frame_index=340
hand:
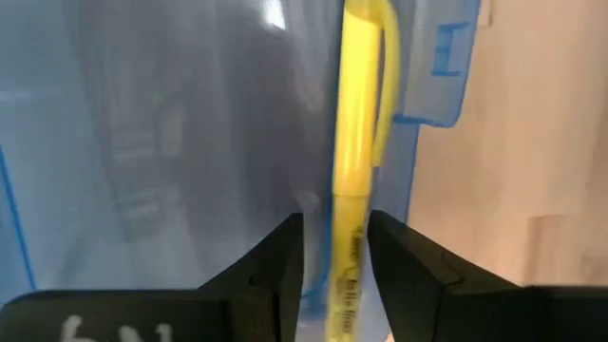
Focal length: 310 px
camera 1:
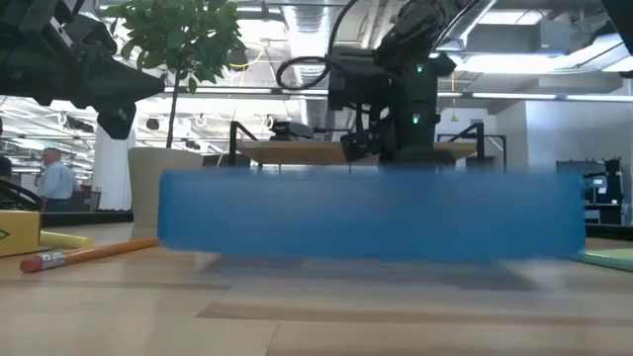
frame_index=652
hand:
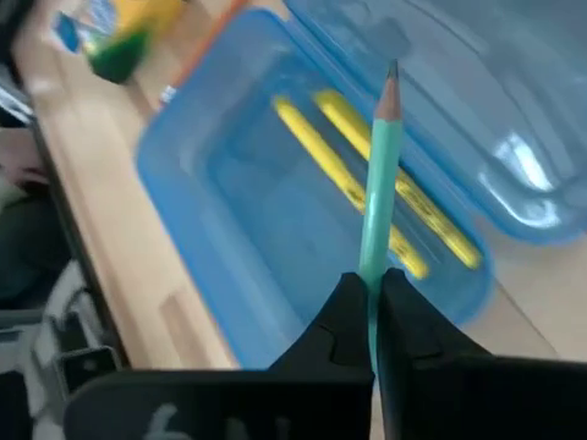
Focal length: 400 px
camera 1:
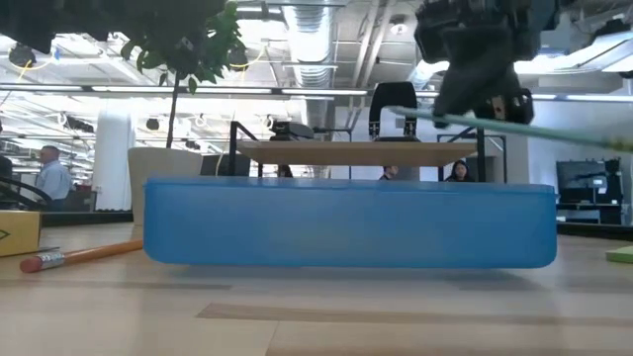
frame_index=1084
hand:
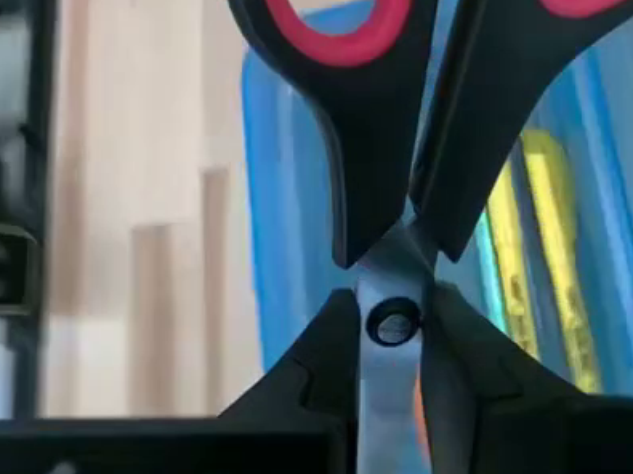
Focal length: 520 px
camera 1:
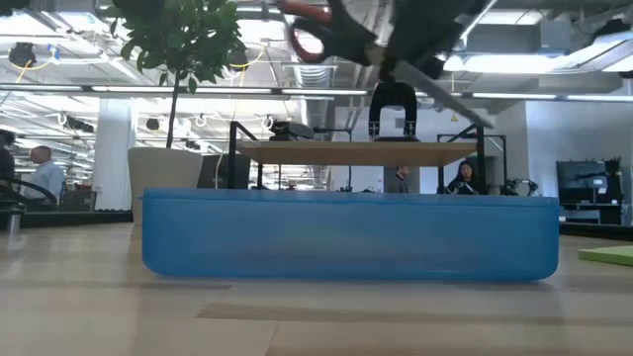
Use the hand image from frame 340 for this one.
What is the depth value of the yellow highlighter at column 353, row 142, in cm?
9.5 centimeters

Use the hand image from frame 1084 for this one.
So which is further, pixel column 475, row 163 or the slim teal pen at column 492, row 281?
the slim teal pen at column 492, row 281

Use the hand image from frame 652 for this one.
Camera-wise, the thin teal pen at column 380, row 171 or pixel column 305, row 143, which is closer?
the thin teal pen at column 380, row 171

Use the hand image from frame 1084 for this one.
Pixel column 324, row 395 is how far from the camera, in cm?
6.5 centimeters

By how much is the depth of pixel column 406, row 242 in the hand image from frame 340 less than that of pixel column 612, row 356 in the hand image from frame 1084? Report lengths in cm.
12.7 centimeters

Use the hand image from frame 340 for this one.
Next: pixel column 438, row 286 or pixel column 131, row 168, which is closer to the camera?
pixel column 438, row 286

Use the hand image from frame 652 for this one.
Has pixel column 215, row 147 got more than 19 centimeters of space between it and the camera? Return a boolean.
true

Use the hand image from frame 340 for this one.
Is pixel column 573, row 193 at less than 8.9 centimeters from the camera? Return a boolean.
false

